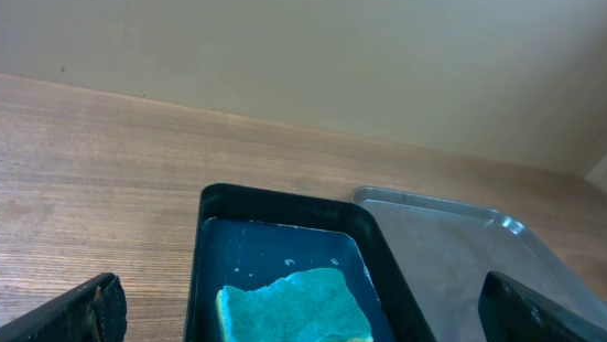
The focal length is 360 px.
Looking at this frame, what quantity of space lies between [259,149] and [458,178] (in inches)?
15.02

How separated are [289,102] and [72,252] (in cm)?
41.8

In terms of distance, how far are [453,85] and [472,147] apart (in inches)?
6.87

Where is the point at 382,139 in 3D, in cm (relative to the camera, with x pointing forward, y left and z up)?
(71.9, -15.9, 6.3)

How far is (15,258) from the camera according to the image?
10.66 inches

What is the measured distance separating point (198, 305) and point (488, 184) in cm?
59.9

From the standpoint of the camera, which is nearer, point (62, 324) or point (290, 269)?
point (62, 324)

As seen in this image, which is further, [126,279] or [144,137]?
[144,137]

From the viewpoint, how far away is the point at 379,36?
0.596 meters

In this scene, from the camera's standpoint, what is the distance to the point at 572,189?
0.821m

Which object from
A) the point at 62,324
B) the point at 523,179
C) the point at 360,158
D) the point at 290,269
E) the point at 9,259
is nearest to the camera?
the point at 62,324

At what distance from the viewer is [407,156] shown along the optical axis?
0.685 metres

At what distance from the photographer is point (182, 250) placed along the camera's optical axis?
12.80 inches

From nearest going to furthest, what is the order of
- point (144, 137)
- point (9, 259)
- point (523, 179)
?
1. point (9, 259)
2. point (144, 137)
3. point (523, 179)

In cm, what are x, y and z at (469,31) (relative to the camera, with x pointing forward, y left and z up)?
(62.7, -29.5, 24.7)

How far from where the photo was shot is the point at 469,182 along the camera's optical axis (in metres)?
0.666

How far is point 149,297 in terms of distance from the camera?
0.277 metres

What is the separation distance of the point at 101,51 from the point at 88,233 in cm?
32.1

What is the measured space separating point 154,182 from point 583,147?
980 millimetres

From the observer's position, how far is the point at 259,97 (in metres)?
0.609

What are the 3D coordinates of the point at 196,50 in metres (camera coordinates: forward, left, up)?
(0.540, 0.163, 0.184)

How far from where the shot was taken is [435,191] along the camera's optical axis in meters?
0.590

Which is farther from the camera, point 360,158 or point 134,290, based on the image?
point 360,158
